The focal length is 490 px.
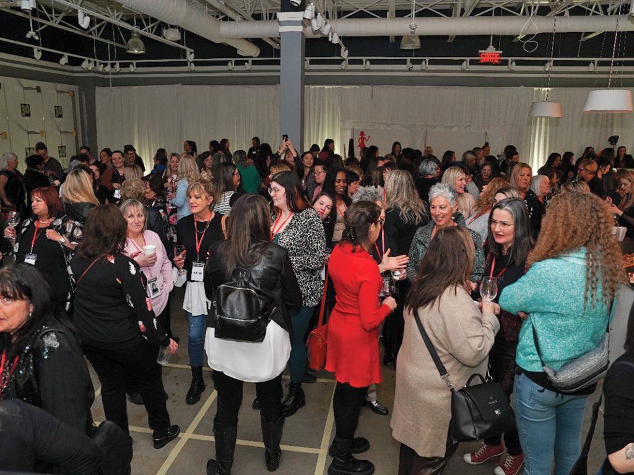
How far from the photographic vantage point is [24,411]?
1325 millimetres

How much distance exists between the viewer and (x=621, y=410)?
1.38 meters

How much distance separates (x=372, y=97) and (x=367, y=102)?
188 mm

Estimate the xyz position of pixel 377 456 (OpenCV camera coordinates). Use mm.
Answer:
(379, 1377, 3045)

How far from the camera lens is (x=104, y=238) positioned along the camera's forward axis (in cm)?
260

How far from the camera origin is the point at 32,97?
474 inches

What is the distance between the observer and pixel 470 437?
6.84 feet

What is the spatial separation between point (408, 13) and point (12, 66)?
31.2 ft

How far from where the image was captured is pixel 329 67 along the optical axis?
1264 cm

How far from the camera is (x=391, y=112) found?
12.7m

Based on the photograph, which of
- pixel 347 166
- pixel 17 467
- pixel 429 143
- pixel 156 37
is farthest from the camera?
pixel 429 143

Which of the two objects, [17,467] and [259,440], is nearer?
[17,467]

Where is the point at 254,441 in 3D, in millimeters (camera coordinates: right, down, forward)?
(-407, 1340, 3178)

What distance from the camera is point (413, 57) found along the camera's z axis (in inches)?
470

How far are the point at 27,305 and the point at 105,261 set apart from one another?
2.97 ft

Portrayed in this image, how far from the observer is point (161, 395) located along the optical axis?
3068 millimetres

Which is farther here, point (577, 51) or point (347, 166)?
point (577, 51)

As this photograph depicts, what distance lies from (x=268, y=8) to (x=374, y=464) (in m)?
10.7

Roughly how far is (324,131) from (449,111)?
3316 millimetres

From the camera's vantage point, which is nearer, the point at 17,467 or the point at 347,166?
the point at 17,467

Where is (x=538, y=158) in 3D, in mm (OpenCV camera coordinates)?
(5727, -2053, 12523)

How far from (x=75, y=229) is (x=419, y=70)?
423 inches

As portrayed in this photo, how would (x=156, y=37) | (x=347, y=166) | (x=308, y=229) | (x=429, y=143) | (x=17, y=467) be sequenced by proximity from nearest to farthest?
(x=17, y=467) < (x=308, y=229) < (x=347, y=166) < (x=156, y=37) < (x=429, y=143)
